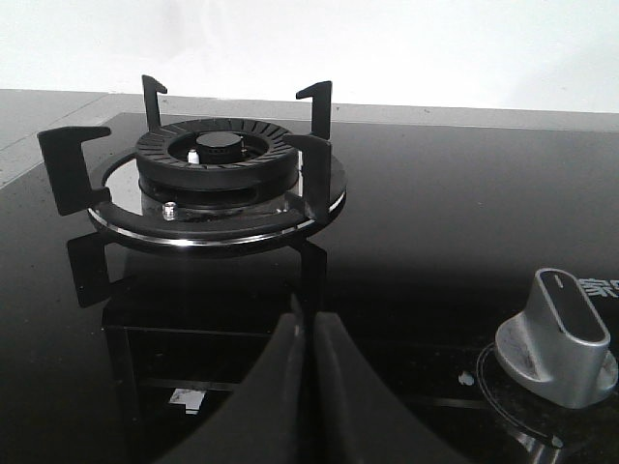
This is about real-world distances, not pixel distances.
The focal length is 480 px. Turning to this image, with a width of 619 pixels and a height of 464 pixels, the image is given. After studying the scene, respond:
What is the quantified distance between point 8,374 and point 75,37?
493 millimetres

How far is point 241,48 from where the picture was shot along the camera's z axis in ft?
1.83

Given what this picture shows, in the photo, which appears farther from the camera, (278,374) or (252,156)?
(252,156)

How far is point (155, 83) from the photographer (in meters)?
0.37

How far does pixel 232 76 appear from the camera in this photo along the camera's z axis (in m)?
0.57

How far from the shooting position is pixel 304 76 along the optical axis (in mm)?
566

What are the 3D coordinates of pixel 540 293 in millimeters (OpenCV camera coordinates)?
(84, 30, 176)

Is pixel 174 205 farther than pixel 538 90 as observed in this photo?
No

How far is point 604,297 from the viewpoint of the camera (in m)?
0.24

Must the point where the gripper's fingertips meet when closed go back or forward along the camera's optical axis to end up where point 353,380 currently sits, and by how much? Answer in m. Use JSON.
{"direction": "back", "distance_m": 0.034}

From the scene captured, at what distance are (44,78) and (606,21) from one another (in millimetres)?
653

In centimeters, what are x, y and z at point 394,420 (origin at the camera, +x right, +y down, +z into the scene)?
(1.2, 3.1, 7.1)

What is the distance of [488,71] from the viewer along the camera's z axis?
0.55 m

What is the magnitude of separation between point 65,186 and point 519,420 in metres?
0.25

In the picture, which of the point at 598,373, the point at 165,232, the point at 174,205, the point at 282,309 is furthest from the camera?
the point at 174,205

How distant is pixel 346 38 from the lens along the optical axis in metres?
0.54

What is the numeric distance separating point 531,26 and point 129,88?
1.547 ft

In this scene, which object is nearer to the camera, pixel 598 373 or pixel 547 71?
pixel 598 373

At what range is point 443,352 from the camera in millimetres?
198

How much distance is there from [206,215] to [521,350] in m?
0.18

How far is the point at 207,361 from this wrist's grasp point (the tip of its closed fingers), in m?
0.09

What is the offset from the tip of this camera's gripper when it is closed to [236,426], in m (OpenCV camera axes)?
(-0.010, -0.003, -0.048)

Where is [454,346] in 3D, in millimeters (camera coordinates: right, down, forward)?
(60, 56, 201)

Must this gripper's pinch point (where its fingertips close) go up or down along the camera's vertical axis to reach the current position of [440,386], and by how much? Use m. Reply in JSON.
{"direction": "down", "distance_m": 0.033}

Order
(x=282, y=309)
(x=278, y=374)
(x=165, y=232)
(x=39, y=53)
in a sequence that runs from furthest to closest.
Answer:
(x=39, y=53)
(x=165, y=232)
(x=282, y=309)
(x=278, y=374)

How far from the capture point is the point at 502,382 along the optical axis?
0.18 meters
